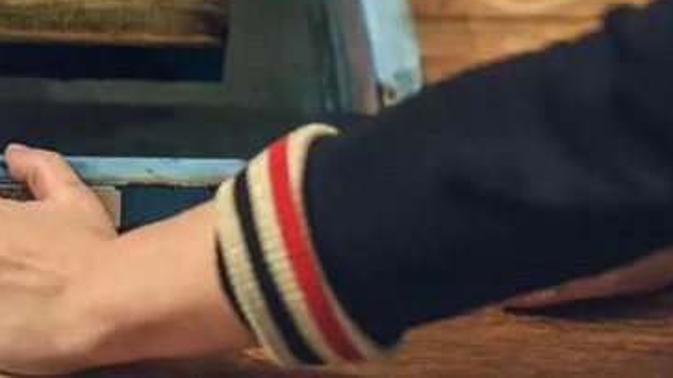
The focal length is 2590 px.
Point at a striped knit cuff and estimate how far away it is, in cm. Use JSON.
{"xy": [282, 260], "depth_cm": 108.8}
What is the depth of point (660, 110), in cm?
103.5
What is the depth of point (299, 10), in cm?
138.0
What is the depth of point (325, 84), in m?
1.328
